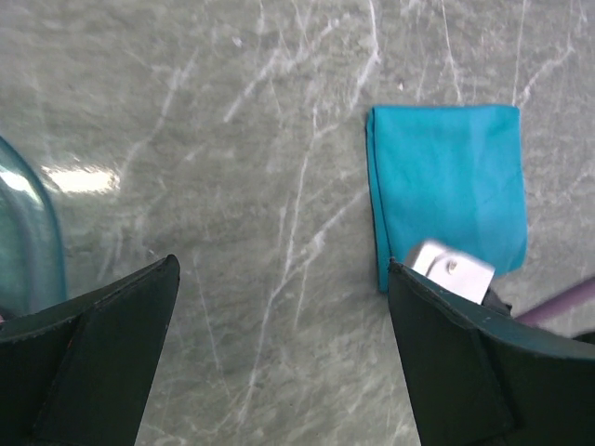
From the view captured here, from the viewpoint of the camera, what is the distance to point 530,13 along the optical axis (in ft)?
1.60

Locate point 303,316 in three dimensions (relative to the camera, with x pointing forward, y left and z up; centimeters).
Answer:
(32.6, -0.7, -8.1)

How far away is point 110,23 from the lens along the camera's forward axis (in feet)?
0.82

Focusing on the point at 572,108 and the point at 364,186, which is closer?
the point at 364,186

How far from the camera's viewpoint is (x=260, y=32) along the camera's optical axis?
11.88 inches

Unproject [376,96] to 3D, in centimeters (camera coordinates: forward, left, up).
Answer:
(36.3, -8.1, 12.9)

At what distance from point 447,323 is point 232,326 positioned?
0.23 m

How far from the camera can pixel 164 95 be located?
266mm

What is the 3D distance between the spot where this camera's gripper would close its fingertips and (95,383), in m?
0.08

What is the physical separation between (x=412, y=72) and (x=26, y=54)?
0.34 metres

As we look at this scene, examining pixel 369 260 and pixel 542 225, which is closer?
pixel 369 260

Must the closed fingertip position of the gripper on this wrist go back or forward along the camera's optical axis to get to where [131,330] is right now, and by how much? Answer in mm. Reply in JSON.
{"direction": "back", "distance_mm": 41}

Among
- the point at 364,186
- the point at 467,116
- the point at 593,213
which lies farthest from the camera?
the point at 593,213

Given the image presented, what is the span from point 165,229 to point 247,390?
0.15 meters

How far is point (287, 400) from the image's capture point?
32.0cm

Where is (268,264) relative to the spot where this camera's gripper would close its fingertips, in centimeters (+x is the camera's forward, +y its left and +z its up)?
(15.9, 1.8, -1.5)

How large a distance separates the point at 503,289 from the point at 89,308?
49.9 cm

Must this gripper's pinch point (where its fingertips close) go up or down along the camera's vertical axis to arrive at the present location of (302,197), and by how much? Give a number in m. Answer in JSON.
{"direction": "up", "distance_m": 0.042}

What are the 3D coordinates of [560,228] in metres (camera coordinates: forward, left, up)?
(0.532, -0.391, -0.004)

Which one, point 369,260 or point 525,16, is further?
point 525,16

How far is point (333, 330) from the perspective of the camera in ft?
1.12

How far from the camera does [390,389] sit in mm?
377

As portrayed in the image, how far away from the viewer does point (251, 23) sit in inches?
11.74

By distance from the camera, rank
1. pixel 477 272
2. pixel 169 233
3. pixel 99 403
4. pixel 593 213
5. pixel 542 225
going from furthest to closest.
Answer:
1. pixel 593 213
2. pixel 542 225
3. pixel 169 233
4. pixel 477 272
5. pixel 99 403

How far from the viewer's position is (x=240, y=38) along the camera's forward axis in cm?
29.4

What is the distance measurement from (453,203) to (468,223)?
0.03 m

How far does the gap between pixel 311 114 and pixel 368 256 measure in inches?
5.77
